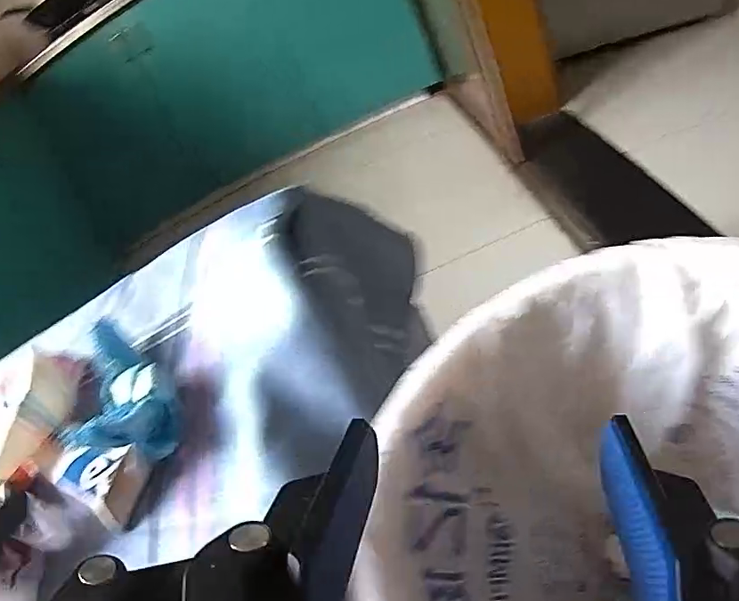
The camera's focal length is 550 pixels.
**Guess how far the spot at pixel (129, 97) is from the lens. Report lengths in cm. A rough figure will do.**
157 cm

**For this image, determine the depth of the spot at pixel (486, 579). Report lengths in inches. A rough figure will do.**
10 in

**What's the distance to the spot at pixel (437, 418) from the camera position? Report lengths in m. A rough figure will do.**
0.27 m

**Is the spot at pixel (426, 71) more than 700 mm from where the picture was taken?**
yes

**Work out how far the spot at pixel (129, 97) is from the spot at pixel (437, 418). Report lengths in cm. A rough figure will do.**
170 cm

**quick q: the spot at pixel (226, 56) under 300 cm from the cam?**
yes

